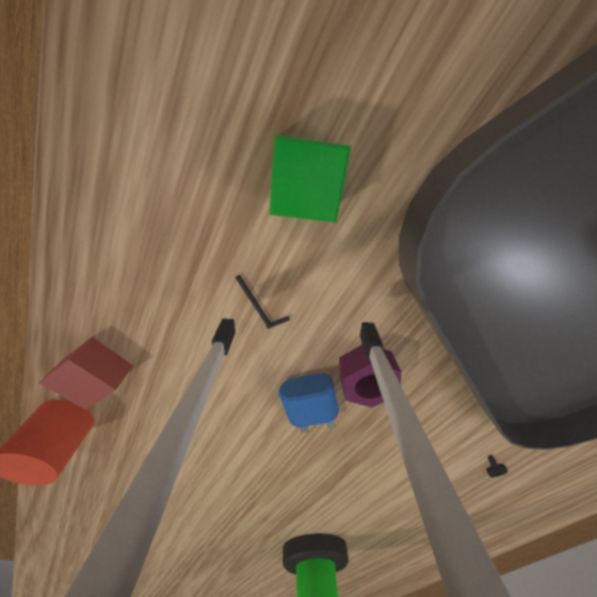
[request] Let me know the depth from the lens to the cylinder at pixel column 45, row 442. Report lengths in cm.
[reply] 18.4cm.
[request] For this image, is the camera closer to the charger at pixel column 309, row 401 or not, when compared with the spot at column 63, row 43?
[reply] No.
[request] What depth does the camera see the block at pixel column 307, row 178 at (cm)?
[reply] 10.6cm.
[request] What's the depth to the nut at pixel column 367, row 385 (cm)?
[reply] 19.8cm.
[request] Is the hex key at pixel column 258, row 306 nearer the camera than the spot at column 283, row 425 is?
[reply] Yes.
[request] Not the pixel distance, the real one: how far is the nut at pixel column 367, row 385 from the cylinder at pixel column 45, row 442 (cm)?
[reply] 23.0cm.
